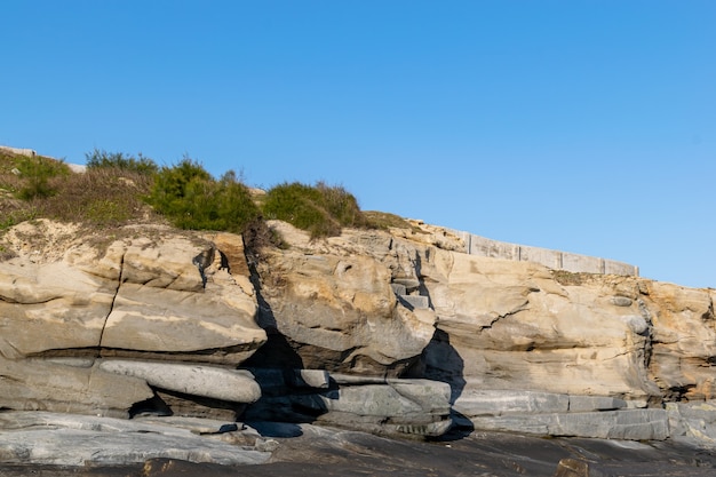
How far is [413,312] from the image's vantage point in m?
18.0

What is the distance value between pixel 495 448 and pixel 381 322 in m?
3.69

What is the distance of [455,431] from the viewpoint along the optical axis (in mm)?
18344

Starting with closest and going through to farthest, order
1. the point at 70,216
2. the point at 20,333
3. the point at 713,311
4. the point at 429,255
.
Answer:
the point at 20,333 → the point at 70,216 → the point at 429,255 → the point at 713,311

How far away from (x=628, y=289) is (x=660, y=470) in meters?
8.30

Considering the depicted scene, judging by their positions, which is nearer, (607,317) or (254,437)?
(254,437)

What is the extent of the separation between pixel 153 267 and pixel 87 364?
2.12 metres

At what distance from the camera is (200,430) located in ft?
42.4

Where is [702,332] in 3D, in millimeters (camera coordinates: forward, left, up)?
(25938, -11337, -3083)

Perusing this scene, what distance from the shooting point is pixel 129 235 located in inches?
586

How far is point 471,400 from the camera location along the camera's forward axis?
63.1 feet

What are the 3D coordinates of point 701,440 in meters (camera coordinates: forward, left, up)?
(22.70, -9.89, -5.83)

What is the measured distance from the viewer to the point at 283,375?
1644cm

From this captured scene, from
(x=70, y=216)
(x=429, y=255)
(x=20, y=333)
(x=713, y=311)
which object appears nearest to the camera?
(x=20, y=333)

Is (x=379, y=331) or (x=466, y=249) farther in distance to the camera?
(x=466, y=249)

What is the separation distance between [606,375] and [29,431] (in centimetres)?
1562

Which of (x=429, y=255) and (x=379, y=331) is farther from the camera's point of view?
(x=429, y=255)

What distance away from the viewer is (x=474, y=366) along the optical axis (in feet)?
68.5

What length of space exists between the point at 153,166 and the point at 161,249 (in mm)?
6335

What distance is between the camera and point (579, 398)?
20.4 metres

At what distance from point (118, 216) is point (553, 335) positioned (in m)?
12.1

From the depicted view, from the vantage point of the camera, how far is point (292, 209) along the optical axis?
1938 centimetres

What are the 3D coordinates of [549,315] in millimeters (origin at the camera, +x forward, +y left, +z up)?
(22203, -5392, -2157)
